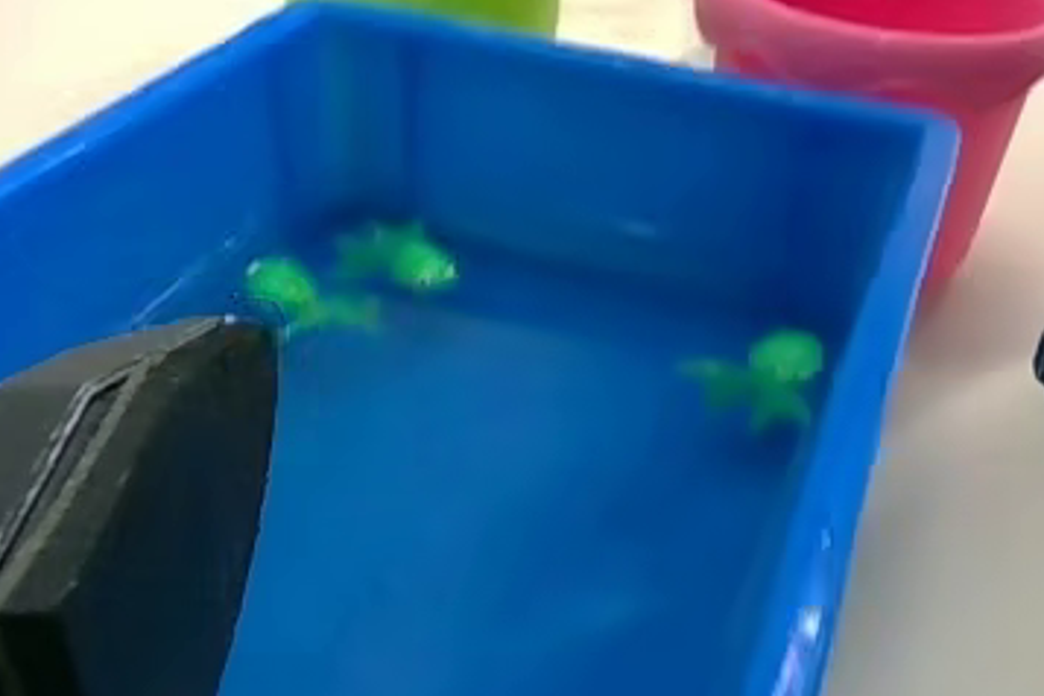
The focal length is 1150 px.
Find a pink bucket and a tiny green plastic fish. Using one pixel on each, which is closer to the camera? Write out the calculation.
Pink bucket: at (779, 30), depth ≈ 30.5 cm
Tiny green plastic fish: at (396, 255), depth ≈ 33.6 cm
Depths: 30.5 < 33.6
Answer: pink bucket
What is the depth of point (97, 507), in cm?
6.2
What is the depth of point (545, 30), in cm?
37.5
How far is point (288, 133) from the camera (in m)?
0.319
